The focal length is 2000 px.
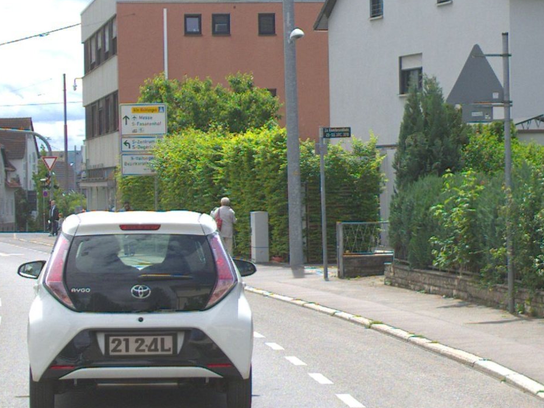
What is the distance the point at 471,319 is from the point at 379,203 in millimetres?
20153

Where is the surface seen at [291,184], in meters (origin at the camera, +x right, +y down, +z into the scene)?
(0.44, -0.44, 45.78)

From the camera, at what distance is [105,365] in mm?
13636

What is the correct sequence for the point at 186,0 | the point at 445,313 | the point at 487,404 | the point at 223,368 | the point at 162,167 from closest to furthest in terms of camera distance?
the point at 223,368, the point at 487,404, the point at 445,313, the point at 162,167, the point at 186,0

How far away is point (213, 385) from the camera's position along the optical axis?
13561 mm

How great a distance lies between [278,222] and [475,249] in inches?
747

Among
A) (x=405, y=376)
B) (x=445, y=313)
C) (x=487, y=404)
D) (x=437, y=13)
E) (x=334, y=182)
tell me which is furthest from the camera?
(x=437, y=13)

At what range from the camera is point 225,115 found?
66529 millimetres

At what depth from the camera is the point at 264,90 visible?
69.3 meters

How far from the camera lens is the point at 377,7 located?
57.1m

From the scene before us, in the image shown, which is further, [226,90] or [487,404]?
[226,90]

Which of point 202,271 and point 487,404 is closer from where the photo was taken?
point 202,271

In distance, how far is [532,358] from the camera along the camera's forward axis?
61.7ft

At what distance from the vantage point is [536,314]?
2493 cm

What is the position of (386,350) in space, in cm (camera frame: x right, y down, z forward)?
(122, 154, 2114)

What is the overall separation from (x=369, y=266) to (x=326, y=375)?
69.4 feet

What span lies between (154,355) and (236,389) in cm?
67

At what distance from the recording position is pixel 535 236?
24.6m

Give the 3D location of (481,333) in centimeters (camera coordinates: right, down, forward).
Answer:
(236, 144, 2247)

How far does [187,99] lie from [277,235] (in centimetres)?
2322

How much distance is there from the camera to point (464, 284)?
29.6m

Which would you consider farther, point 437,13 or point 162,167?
point 162,167

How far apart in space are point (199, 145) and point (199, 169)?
2.50 feet
